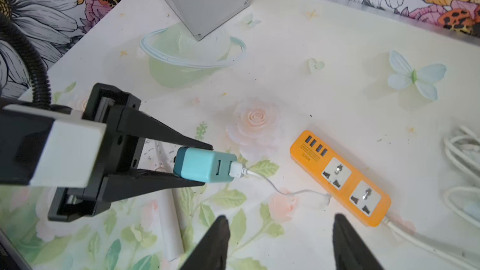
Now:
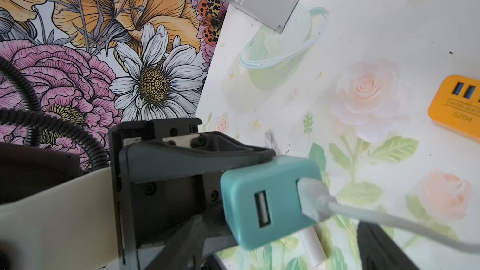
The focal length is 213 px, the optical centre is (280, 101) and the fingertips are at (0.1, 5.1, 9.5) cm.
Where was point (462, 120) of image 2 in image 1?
[305, 159]
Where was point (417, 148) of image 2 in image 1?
[276, 171]
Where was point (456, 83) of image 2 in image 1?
[308, 135]
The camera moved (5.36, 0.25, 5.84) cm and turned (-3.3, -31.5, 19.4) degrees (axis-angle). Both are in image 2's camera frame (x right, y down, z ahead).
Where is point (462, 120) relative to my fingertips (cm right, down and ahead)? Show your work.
Same point in image 1: (305, 159)
Lens distortion: small
Corrected for the turn = (305, 159) rotated by (3.3, 31.5, -19.4) degrees = (467, 122)
Shift in x = 467 - 462 = 5 px, too small to triangulate
Estimated depth: about 21.0 cm
Right of the camera = (x - centre x) * depth / focal length = (462 - 280) * 21.0 / 213 = 17.9 cm
Down from the camera = (y - centre y) * depth / focal length = (120 - 101) * 21.0 / 213 = 1.9 cm
From the fingertips = (right, down, depth) - fingertips = (17.9, 1.9, 21.0) - (0.1, 5.1, 9.5) = (17.8, -3.2, 11.5) cm
Between the fingers? no
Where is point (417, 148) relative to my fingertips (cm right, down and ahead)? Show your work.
Same point in image 1: (276, 171)
Lens distortion: small, but non-square pixels can throw off triangulation
Estimated depth: about 25.6 cm
Right of the camera: about 16.5 cm
Down from the camera: about 5.2 cm
From the fingertips = (right, down, depth) - fingertips = (16.5, 5.2, 25.6) - (0.1, 5.1, 9.5) = (16.4, 0.1, 16.1) cm
Between the fingers? no
